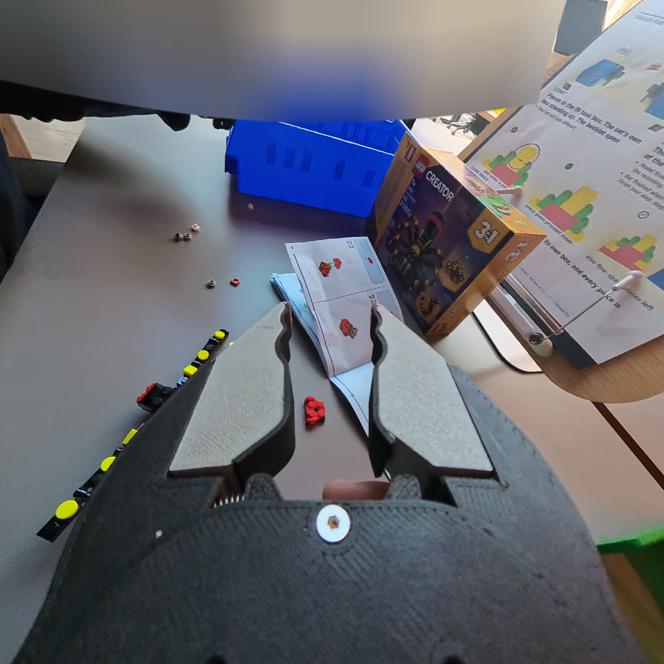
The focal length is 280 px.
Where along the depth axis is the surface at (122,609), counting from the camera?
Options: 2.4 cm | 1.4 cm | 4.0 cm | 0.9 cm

4.0 cm

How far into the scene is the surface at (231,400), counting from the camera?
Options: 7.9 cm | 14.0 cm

7.9 cm

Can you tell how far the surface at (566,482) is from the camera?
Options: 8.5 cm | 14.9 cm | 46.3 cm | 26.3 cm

26.3 cm

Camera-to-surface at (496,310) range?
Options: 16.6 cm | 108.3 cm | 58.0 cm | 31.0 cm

31.0 cm

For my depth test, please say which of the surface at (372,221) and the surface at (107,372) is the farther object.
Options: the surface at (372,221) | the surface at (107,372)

the surface at (372,221)

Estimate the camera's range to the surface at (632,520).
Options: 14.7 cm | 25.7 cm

25.7 cm

